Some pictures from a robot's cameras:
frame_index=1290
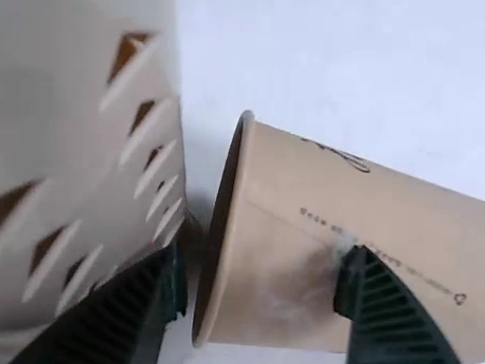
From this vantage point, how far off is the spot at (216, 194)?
approximately 18.9 cm

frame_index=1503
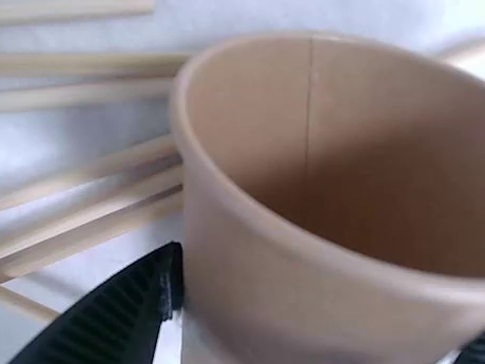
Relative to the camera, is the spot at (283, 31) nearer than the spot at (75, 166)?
yes

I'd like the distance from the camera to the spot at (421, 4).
approximately 11.5 cm

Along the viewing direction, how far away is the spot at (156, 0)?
approximately 11.3 cm

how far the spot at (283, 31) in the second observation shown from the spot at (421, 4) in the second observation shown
approximately 3.3 cm

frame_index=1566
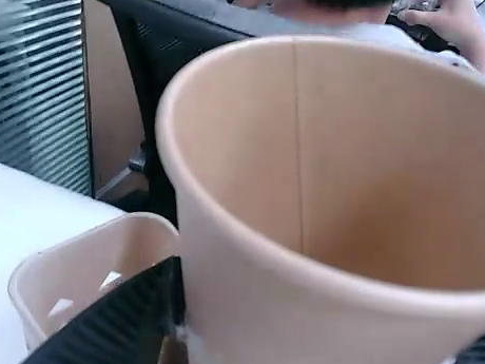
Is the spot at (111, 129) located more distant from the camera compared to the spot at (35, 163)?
yes

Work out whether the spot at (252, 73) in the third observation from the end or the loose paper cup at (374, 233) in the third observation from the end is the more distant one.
the spot at (252, 73) in the third observation from the end

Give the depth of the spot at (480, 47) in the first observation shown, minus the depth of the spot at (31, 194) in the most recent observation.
-22.5 cm

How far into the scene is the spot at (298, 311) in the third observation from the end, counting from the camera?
approximately 12.8 cm

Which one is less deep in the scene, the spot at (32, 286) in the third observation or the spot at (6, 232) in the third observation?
the spot at (32, 286) in the third observation

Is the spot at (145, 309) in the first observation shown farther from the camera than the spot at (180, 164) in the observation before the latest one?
no

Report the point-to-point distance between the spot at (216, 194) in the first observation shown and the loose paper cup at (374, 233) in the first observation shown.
approximately 7.8 cm

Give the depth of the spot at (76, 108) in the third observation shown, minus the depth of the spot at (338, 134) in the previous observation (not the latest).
103.3 cm

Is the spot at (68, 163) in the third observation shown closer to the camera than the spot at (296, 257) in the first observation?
no

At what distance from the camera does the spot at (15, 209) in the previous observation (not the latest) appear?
approximately 13.9 cm

